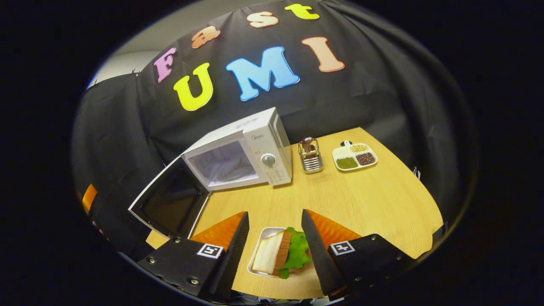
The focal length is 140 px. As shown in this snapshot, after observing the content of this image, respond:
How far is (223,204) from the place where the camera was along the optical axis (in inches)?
18.32

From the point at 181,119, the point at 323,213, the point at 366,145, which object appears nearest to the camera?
the point at 323,213

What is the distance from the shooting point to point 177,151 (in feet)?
2.873

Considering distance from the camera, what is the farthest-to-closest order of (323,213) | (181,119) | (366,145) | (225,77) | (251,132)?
(181,119) > (225,77) > (366,145) > (251,132) > (323,213)

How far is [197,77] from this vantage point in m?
0.616

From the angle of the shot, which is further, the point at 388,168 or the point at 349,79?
the point at 349,79

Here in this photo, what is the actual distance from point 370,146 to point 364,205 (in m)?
0.322

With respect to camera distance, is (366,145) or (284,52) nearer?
(366,145)

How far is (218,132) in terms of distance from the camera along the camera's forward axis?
0.545 m

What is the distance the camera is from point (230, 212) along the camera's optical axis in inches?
16.43

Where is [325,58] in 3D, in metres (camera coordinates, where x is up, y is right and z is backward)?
(0.593, 0.277, -0.506)

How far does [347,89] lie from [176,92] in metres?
1.067

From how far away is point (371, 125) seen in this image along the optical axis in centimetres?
60.9

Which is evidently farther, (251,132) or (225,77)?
(225,77)

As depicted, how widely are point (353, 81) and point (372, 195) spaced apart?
25.72 inches

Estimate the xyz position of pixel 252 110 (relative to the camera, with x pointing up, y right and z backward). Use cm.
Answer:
(28.5, -11.4, -70.6)

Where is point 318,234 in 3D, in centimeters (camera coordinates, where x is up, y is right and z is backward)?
(-7.3, 3.7, -9.0)

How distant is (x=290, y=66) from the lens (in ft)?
1.860

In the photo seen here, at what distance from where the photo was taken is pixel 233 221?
115 mm

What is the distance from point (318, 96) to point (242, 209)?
2.233ft

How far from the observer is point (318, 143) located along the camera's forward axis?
2.138ft

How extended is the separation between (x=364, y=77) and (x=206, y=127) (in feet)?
3.287

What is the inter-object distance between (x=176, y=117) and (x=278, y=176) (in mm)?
864
